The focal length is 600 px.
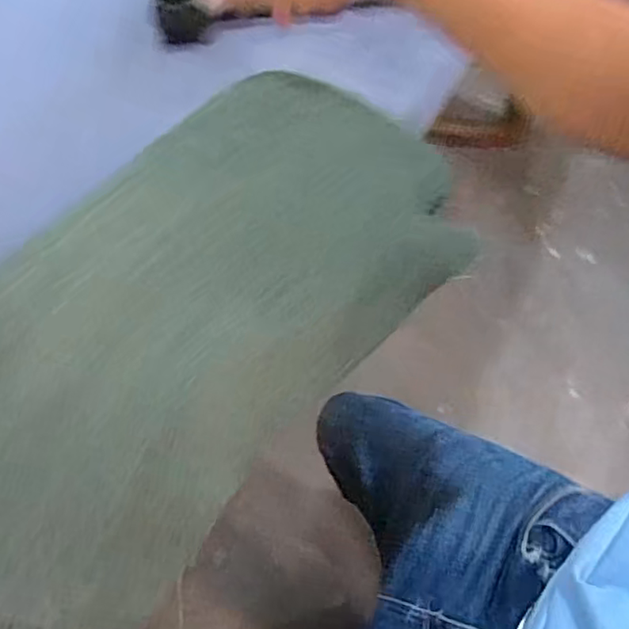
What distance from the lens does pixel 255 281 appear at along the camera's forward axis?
393mm

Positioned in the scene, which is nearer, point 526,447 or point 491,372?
point 526,447

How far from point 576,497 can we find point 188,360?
40.7cm

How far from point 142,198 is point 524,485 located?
0.436m

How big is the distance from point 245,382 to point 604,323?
1.125 metres

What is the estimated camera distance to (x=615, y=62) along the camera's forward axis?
1.414ft

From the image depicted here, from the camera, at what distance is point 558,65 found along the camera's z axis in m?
0.448

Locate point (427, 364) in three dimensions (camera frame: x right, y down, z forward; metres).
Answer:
(0.237, 0.108, 1.254)

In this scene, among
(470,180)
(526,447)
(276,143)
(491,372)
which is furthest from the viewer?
(470,180)

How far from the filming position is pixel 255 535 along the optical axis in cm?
104.1

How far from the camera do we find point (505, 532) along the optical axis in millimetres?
544

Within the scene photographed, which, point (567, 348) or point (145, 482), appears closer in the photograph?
point (145, 482)

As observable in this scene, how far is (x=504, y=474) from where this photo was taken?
59.2 centimetres

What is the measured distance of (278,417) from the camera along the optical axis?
0.366m

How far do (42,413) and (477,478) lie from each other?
1.387ft

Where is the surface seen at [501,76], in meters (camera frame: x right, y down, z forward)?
(0.141, -0.177, 0.470)

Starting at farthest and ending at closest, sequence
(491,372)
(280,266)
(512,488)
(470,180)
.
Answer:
(470,180) > (491,372) > (512,488) > (280,266)

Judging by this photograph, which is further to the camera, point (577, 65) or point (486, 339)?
point (486, 339)

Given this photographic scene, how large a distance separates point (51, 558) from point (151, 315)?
15.4cm

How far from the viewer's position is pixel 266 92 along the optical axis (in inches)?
18.20

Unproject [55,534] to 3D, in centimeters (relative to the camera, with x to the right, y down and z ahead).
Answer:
(-13.8, 11.7, 30.8)

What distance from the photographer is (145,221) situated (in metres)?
0.415

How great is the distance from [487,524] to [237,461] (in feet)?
1.037
